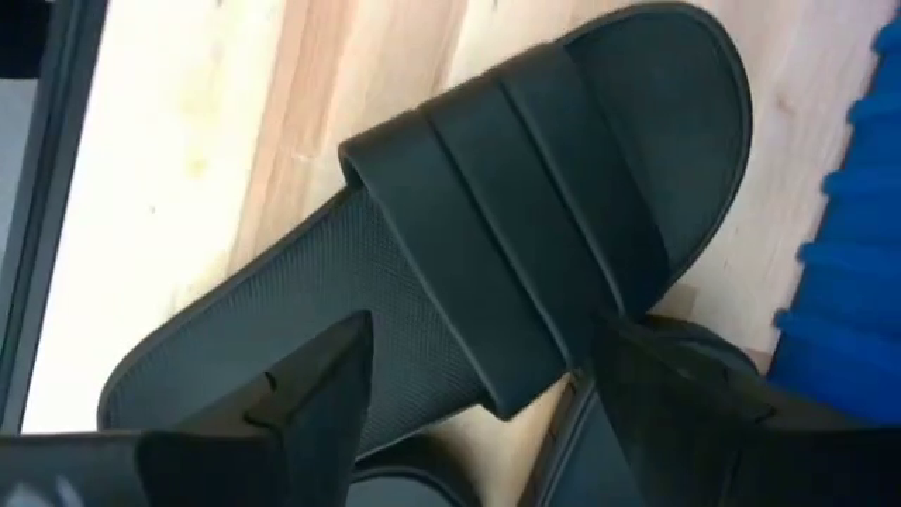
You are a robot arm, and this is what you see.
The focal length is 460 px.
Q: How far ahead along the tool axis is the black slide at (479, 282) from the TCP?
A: 0.029 metres
